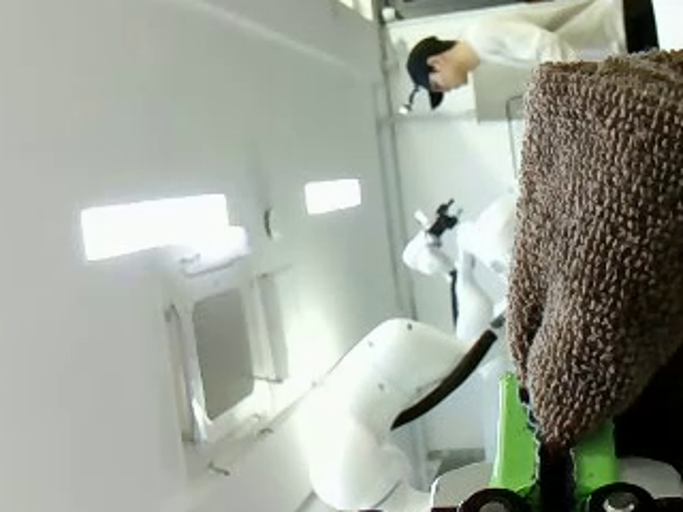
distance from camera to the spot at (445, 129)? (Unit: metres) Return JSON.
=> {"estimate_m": 5.704}
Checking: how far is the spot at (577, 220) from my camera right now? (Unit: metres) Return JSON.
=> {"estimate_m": 0.106}
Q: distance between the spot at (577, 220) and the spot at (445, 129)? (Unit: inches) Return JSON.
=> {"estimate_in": 225.3}
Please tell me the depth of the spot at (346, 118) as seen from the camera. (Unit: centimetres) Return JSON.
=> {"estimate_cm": 519.9}
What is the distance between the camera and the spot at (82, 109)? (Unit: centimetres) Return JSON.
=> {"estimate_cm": 253.3}
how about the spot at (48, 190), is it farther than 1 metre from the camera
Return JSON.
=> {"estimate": true}
